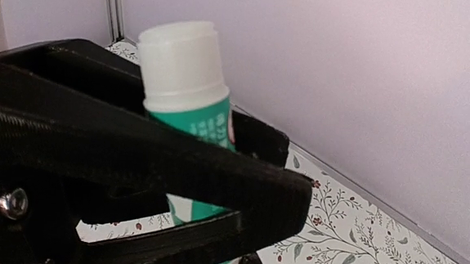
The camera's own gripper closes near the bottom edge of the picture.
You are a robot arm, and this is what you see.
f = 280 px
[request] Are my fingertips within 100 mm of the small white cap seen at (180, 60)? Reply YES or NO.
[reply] YES.
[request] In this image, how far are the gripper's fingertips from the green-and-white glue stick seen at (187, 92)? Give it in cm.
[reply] 6.9 cm.
